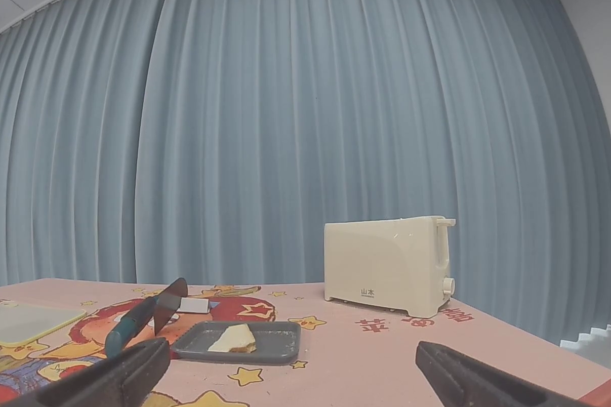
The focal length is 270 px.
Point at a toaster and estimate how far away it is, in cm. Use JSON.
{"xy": [394, 265], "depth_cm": 41.3}
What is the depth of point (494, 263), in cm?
116.0
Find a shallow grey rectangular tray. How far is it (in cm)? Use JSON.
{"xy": [276, 340], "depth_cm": 33.5}
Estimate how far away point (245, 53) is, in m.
1.249
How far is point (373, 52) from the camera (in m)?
1.225
